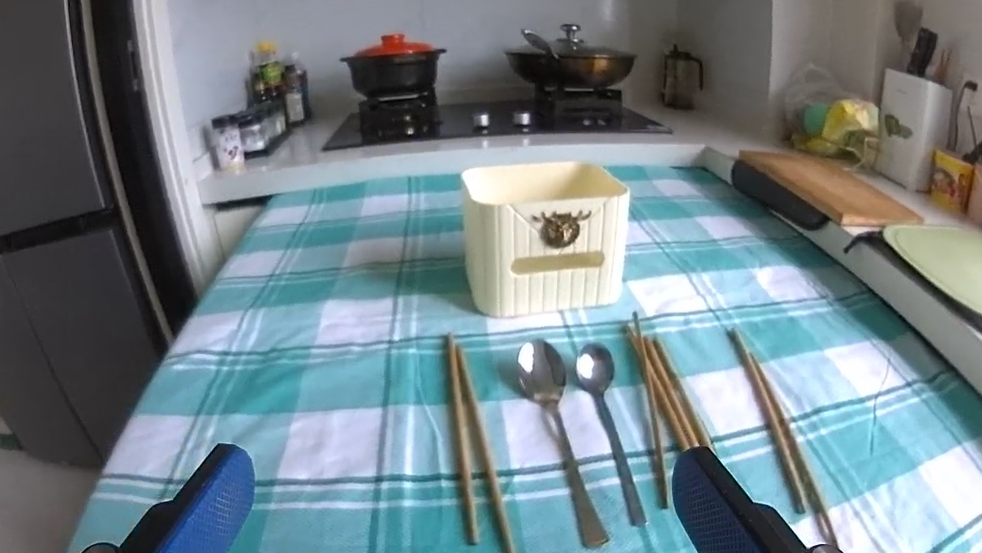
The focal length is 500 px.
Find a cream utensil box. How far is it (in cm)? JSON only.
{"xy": [543, 229], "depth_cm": 47.1}
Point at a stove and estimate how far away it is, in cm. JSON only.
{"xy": [407, 119], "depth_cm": 108.8}
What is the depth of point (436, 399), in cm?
42.2
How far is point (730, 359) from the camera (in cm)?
43.6
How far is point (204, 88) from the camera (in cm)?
90.6
